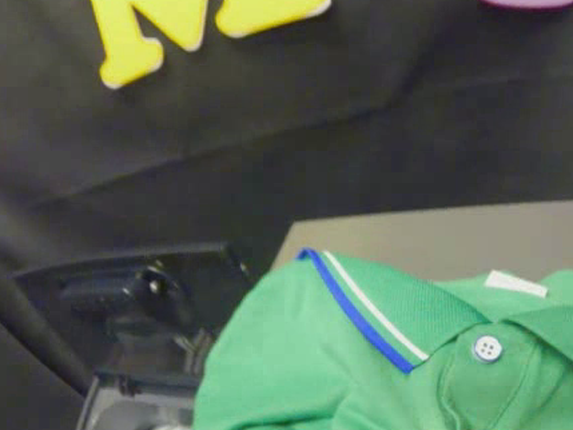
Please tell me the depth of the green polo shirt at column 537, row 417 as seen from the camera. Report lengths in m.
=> Estimated at 0.118 meters.
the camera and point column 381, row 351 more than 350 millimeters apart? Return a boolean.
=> False
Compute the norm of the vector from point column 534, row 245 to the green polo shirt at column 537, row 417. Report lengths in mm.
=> My estimate is 159 millimeters.
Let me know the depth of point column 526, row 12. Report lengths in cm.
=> Depth: 47.2 centimeters.
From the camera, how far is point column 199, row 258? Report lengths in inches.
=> Looks like 14.5 inches.
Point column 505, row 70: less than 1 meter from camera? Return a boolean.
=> True
